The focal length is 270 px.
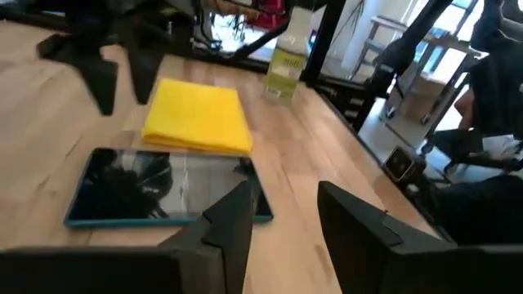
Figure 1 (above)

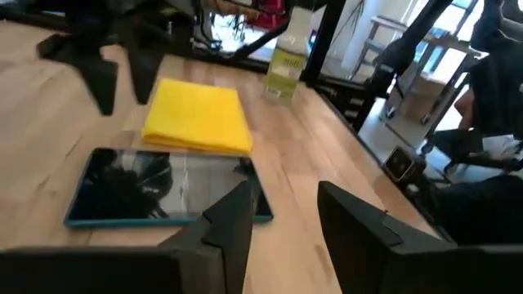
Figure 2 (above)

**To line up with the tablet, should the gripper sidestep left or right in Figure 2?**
left

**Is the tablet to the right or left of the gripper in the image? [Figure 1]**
left

